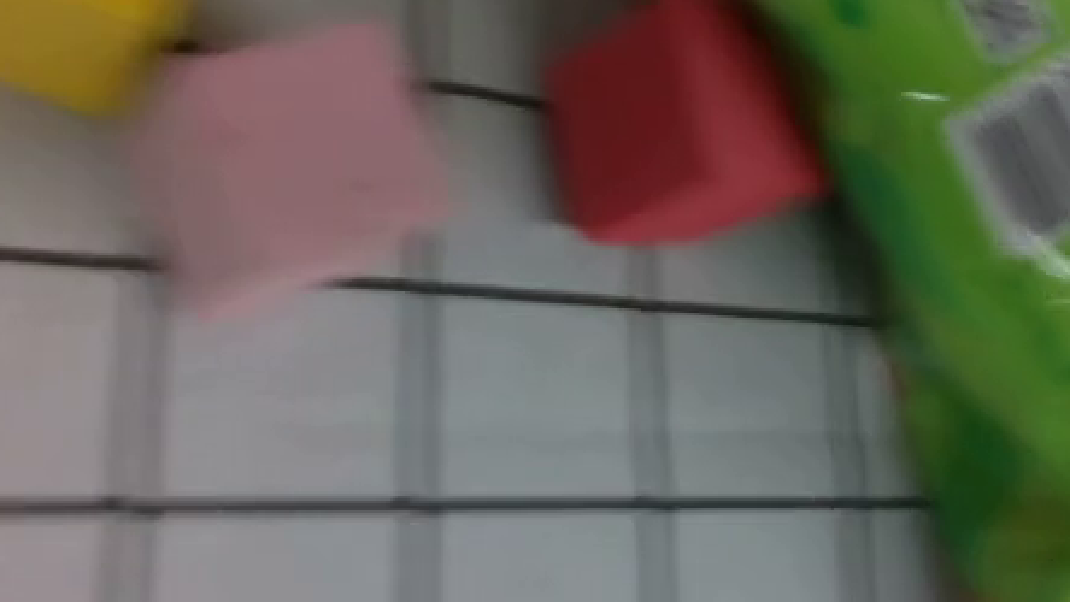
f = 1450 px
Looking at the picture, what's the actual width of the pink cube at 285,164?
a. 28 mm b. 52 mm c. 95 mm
b. 52 mm
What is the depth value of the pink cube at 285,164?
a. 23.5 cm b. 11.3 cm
a. 23.5 cm
